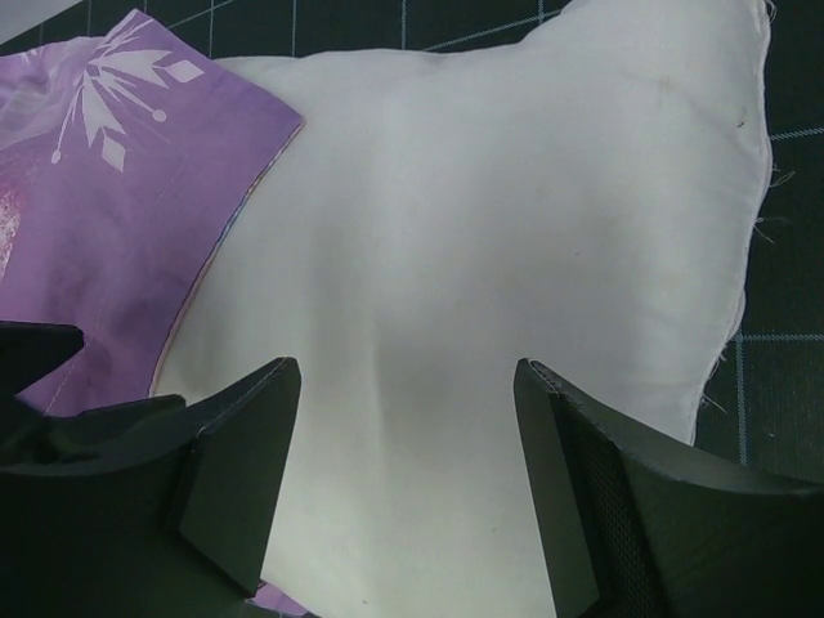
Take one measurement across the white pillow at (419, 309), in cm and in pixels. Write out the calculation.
Physical span ≈ 22.6 cm
Endpoints: (189, 309), (740, 309)
Span in pixels = 740 - 189 = 551 px
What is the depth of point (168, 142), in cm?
24.9
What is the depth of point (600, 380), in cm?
17.9
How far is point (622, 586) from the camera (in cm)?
7.5
